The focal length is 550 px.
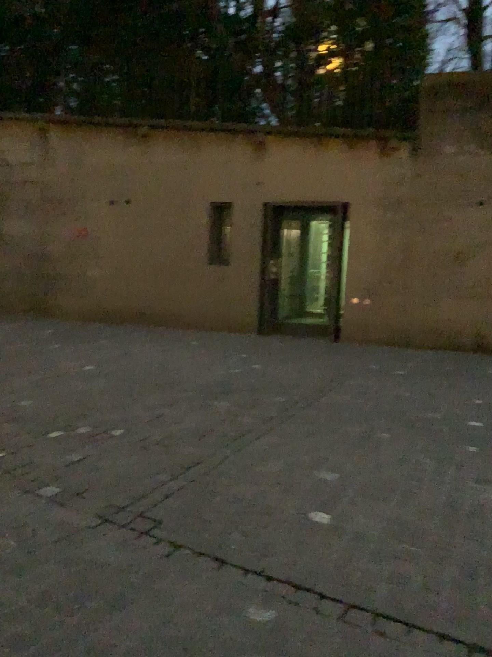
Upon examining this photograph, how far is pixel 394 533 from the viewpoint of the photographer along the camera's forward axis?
2.47 meters

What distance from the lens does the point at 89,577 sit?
6.68 ft

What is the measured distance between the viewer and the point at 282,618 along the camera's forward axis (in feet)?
6.18

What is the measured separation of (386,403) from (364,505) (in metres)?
1.81

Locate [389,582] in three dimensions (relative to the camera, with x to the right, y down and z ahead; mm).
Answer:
(560, 1011, 2119)

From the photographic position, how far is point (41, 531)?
2.36m

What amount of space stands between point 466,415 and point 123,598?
122 inches

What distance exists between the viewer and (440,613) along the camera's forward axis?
1.96m

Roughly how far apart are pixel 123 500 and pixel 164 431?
1.04 meters

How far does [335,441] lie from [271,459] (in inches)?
21.1

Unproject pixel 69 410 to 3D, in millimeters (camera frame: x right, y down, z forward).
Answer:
(-1315, 667, 4090)

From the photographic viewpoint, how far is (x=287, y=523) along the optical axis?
2541 millimetres

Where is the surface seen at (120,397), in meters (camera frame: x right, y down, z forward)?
(-1.02, 0.62, 4.47)

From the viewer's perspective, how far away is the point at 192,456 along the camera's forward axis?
330 centimetres

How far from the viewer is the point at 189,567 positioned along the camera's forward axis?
216 centimetres

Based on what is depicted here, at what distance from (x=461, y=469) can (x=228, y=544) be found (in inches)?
63.0

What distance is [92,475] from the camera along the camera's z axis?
2973mm
